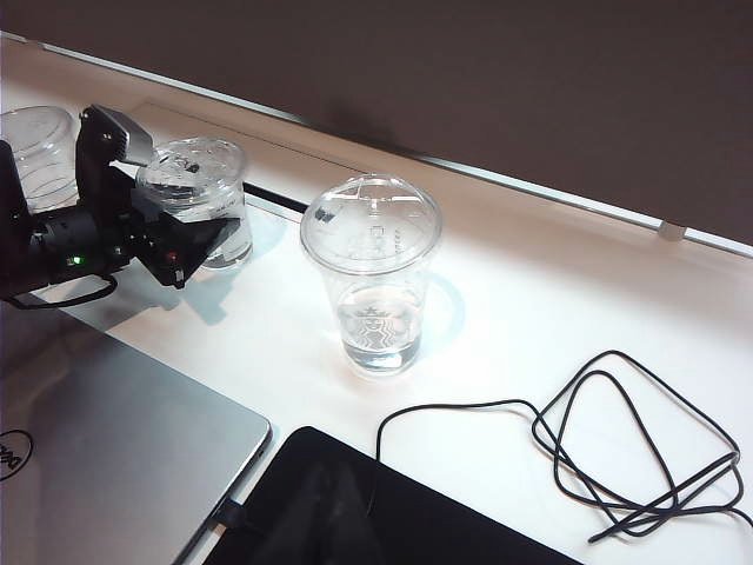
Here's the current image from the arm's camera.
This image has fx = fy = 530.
Pretend the robot grabs the silver laptop and brings it to the taller cup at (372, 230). Does the gripper carry it left or right in the frame?
right
Robot gripper fingers open to 0.17 metres: is the taller cup narrow enough to fit between them? Reply YES or NO.
YES
To put the silver laptop at the taller cup, which way in the frame must it move? Answer with up or down.
up
